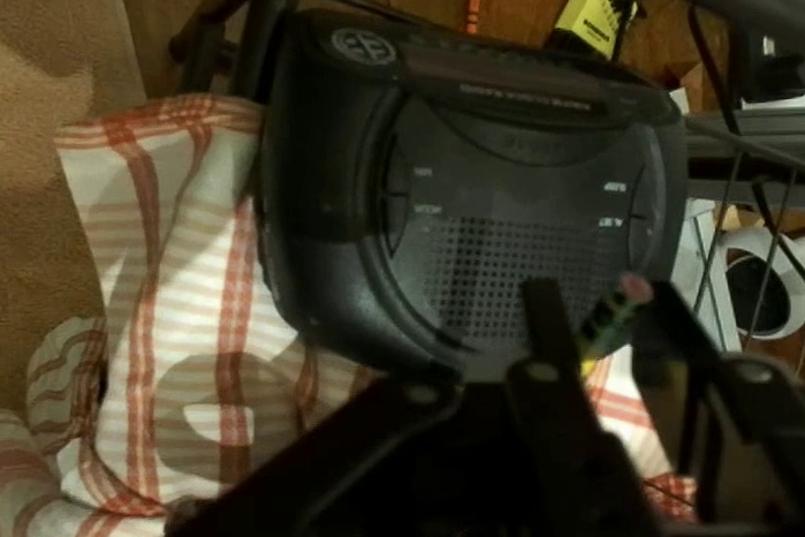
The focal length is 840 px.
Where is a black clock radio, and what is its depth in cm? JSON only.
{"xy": [471, 157], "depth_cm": 23.3}
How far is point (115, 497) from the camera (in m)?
0.250
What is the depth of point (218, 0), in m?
0.377
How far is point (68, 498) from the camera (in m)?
0.263
